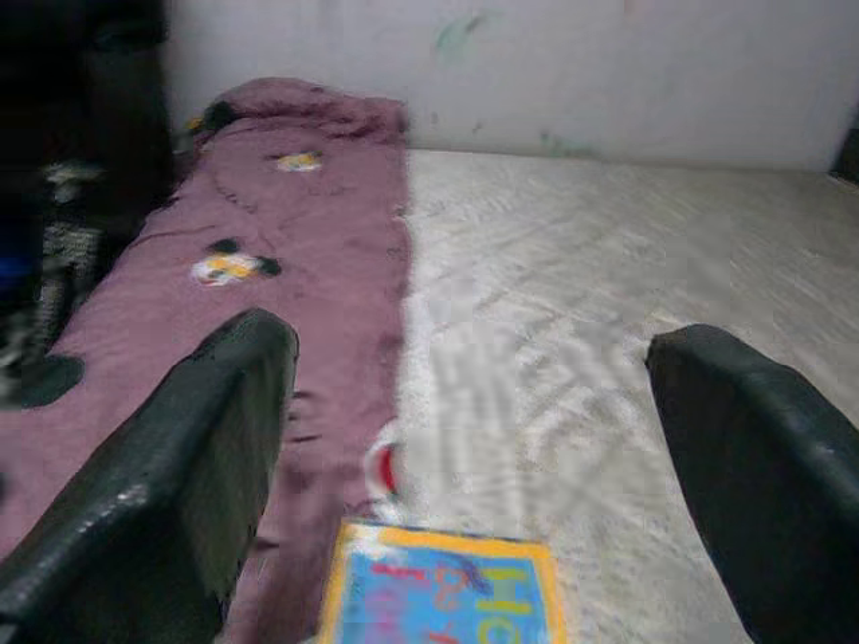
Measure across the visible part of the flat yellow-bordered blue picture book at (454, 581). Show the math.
True span ≈ 18.2 cm
Opposite edges: (328, 581), (557, 581)
Apparent span = 557 - 328 = 229 px
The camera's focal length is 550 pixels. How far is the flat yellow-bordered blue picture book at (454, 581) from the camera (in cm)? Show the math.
Depth = focal length × true span / apparent span = 550 × 18.2 / 229 = 43.7 cm
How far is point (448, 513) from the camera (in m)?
0.495
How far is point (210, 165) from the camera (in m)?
1.092
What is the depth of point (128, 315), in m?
0.673
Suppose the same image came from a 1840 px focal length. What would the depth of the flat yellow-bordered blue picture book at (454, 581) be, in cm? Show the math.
Depth = focal length × true span / apparent span = 1840 × 18.2 / 229 = 146.2 cm
